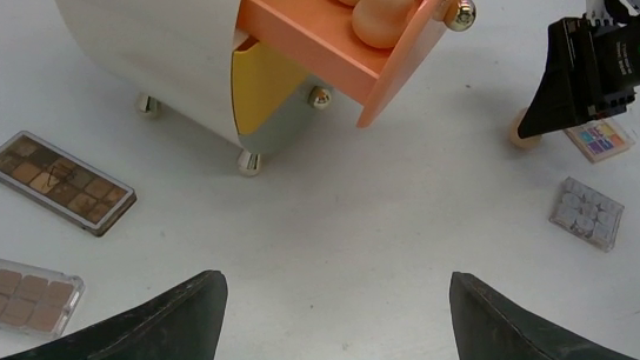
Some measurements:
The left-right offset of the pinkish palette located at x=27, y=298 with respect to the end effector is 25 cm to the left.
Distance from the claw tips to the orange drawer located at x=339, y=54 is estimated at 18 cm.
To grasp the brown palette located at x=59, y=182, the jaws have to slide left.
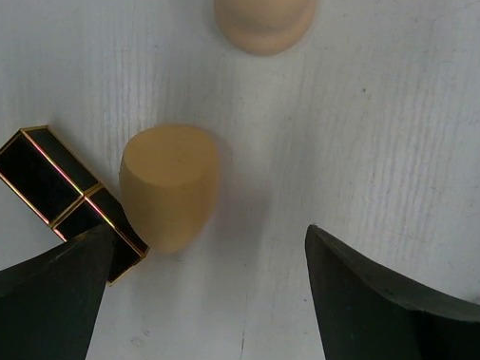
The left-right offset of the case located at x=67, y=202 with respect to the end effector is 6 cm to the left.
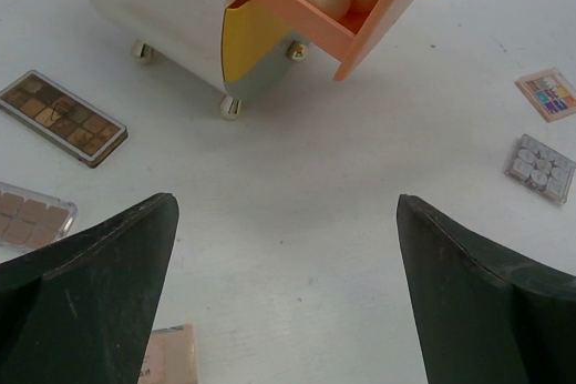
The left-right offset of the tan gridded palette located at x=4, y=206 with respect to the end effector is 25 cm to the left.
